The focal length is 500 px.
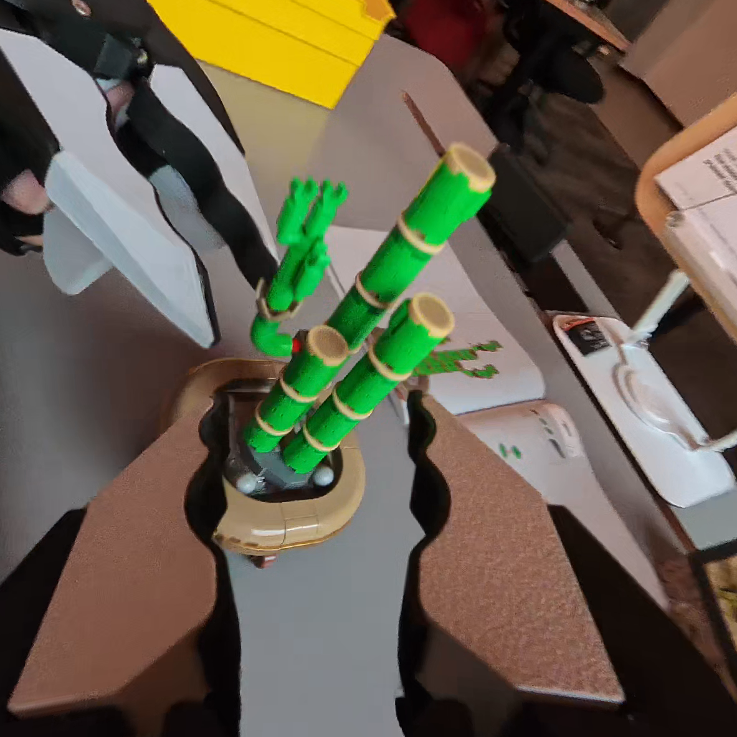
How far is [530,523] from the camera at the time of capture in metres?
0.088

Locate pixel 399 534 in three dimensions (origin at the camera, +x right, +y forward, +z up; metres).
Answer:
(0.017, 0.296, -0.103)

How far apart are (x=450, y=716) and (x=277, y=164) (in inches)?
18.78

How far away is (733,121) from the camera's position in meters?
0.481

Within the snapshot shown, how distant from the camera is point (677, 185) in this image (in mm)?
481

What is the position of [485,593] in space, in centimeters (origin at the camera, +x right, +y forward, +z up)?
(1.7, 7.3, -3.4)

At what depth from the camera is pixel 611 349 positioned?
59.8 cm

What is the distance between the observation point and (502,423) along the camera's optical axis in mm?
400

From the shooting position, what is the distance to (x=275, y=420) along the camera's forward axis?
200mm

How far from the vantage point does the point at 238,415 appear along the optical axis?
0.741 feet

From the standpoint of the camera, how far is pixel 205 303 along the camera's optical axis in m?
0.158

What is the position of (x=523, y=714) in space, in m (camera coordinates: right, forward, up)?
(0.019, 0.058, -0.043)

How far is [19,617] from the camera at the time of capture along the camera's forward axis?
63mm
